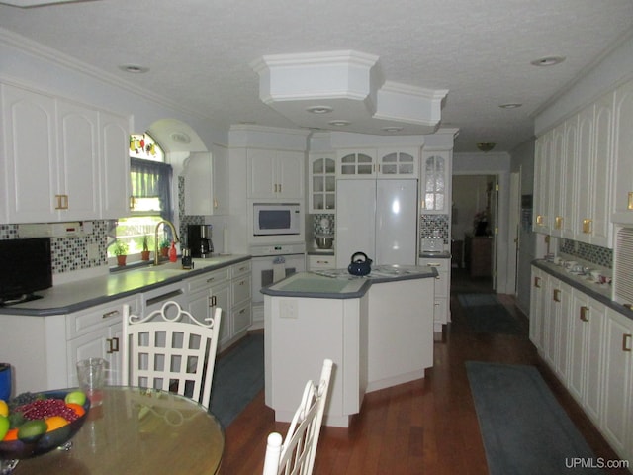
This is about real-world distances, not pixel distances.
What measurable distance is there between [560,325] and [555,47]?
2104 mm

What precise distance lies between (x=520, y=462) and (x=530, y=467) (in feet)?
0.20

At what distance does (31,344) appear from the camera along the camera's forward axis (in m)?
2.55

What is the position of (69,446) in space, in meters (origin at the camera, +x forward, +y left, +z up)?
(1.39, 0.74, -0.63)

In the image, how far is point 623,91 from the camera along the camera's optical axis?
2.73m

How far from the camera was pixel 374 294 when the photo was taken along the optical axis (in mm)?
3551

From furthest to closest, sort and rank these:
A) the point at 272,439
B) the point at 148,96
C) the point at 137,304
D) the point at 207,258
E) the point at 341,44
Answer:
1. the point at 207,258
2. the point at 148,96
3. the point at 137,304
4. the point at 341,44
5. the point at 272,439

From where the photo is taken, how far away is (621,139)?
2.75 m

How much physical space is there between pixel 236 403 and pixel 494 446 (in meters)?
1.78

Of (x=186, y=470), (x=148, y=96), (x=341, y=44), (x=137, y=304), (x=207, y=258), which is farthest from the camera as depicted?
(x=207, y=258)

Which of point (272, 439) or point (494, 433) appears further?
point (494, 433)

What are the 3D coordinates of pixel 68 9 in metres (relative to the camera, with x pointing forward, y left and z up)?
(2.25, 1.20, 1.10)

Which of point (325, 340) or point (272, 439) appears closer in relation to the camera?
point (272, 439)

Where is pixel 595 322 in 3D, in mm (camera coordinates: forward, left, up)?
(2906, -1747, -529)

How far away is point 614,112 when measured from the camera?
2850mm

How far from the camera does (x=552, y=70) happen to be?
3186mm

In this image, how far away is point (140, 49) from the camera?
2.80m

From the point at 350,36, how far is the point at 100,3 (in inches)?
49.8

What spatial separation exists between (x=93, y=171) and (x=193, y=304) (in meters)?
1.39

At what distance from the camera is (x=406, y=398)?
356 cm

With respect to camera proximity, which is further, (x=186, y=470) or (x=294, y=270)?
(x=294, y=270)

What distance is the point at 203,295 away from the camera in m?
4.22

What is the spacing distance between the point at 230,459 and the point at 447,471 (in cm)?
122
